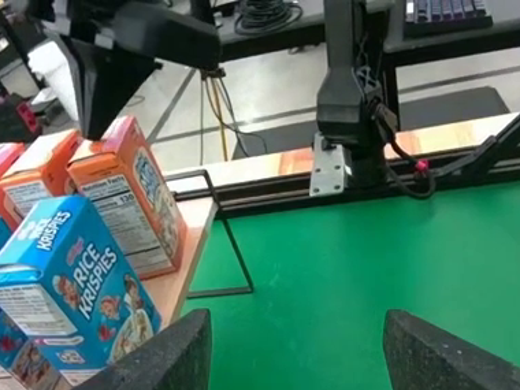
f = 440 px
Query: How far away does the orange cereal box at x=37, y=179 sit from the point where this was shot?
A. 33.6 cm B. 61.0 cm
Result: A
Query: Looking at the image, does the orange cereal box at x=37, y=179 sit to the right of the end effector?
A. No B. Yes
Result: A
